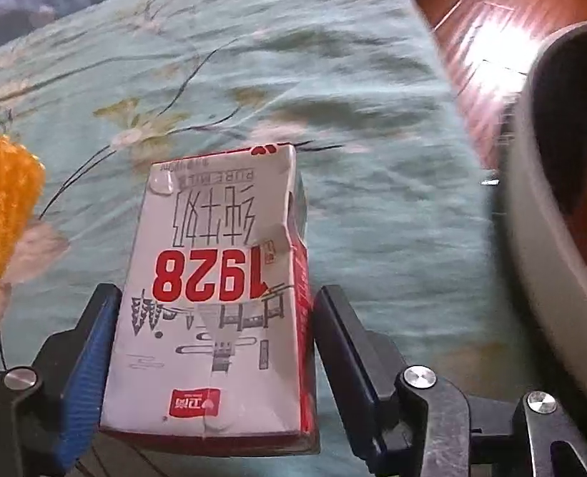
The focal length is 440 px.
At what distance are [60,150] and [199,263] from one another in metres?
0.191

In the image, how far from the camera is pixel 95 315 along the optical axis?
0.316 feet

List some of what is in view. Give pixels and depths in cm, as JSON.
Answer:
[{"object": "white-rimmed trash bin", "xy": [556, 262], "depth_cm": 11.0}]

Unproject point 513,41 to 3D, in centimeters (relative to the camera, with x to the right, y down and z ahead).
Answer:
(59.3, -47.3, 95.6)

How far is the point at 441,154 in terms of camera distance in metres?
0.180

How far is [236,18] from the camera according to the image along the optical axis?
28.6 cm

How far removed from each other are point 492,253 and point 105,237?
167mm

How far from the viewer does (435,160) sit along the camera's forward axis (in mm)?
179

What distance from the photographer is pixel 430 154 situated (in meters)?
0.181

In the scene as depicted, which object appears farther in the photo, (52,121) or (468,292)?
(52,121)

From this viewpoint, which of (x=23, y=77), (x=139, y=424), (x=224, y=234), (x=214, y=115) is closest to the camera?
(x=139, y=424)

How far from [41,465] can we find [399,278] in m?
0.124

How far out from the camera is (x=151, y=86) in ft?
0.856

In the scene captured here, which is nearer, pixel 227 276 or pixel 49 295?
pixel 227 276

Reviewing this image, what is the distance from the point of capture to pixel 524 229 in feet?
0.424

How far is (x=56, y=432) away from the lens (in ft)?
0.219

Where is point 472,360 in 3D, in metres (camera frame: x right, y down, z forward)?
(0.059, 0.040, 0.131)

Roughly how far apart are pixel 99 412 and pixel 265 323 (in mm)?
43
